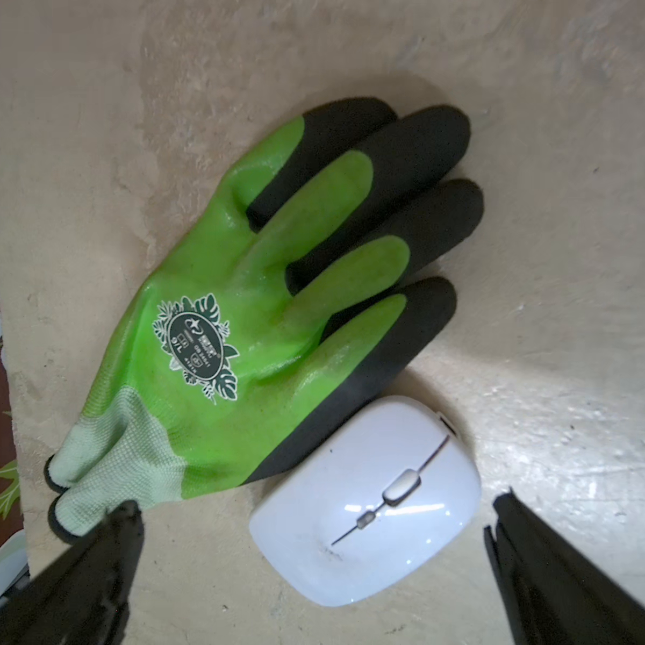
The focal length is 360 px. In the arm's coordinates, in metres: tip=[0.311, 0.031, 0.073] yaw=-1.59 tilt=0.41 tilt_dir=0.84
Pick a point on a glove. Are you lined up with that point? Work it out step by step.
Glove: at (257, 280)
Where the gripper would land: (361, 433)
Offset right in the picture ~ -0.039 m
Offset up in the picture ~ 0.054 m
Picture right, in the arm's axes = (cos(yaw), sin(yaw)) = (cos(-1.59), sin(-1.59)) = (-0.019, -1.000)
Picture up, in the arm's axes = (-sin(yaw), cos(yaw)) = (1.000, -0.019)
Move = offset right * picture right + offset up * picture up = -0.039 * (-0.019, -1.000) + 0.054 * (1.000, -0.019) = (0.055, 0.038) m
Target = tip + move = (0.311, 0.031) + (0.055, 0.038) = (0.366, 0.069) m
Distance to move = sqrt(0.055**2 + 0.038**2) = 0.067 m
Lined up (within 0.02 m)? 0.067 >= 0.02, so no
